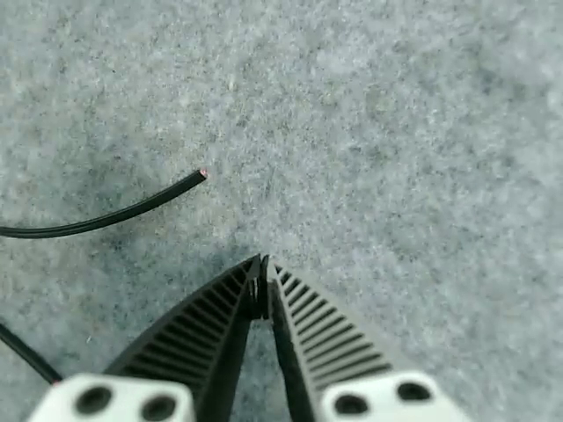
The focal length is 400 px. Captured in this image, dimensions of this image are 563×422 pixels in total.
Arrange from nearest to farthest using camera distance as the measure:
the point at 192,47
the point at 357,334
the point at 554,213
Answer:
the point at 357,334 → the point at 554,213 → the point at 192,47

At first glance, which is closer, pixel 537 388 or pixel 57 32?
pixel 537 388

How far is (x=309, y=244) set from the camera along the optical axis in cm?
13.0

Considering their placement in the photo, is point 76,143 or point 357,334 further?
point 76,143

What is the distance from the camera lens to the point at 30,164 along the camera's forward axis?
159 mm

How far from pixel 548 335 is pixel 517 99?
0.07m

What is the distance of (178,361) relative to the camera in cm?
8.6

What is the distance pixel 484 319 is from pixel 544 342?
1.7cm

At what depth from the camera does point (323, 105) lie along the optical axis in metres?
0.13

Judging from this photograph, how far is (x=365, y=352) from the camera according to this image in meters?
0.08

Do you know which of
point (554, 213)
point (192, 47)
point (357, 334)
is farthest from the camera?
point (192, 47)

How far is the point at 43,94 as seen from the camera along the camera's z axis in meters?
0.16

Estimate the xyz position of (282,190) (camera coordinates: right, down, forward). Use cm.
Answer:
(0.1, -0.7, 13.3)

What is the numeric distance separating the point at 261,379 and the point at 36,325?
94mm

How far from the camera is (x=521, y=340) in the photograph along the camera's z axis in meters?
0.12

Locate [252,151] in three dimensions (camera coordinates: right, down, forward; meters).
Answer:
(-0.010, -0.021, 0.135)

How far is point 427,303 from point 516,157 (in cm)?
5.0

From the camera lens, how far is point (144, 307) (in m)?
0.14

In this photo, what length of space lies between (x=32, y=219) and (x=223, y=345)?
0.367 ft

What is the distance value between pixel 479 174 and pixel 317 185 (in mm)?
48

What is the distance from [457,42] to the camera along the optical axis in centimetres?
11.9

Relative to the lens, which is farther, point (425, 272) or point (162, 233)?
point (162, 233)

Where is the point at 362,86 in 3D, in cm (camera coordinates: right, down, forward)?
(2.6, -4.0, 12.6)
